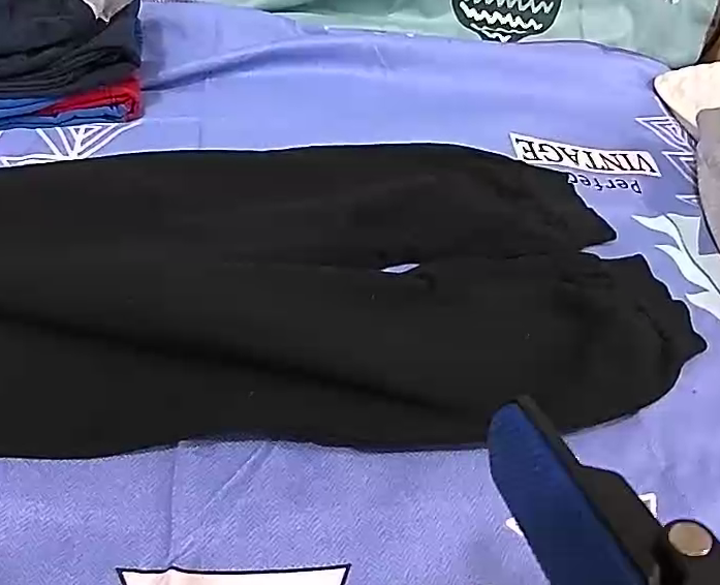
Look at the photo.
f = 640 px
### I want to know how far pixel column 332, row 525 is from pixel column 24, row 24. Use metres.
0.436 metres

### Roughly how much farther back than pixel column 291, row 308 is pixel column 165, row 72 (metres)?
0.214 metres

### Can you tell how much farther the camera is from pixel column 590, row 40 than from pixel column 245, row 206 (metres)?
0.350 metres

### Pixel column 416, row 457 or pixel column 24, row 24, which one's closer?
Pixel column 416, row 457

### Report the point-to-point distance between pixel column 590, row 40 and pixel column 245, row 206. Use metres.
0.590 metres

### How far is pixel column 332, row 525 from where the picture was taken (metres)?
0.262 metres

